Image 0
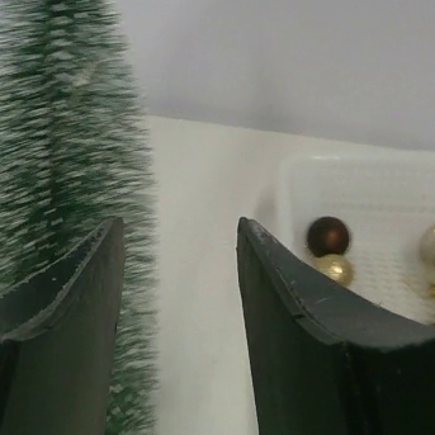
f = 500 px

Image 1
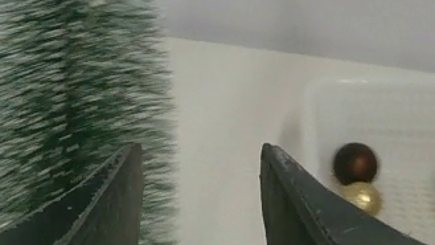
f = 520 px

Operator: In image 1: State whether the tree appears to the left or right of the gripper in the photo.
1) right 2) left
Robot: 2)
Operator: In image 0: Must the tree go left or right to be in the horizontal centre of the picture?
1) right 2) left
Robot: 1)
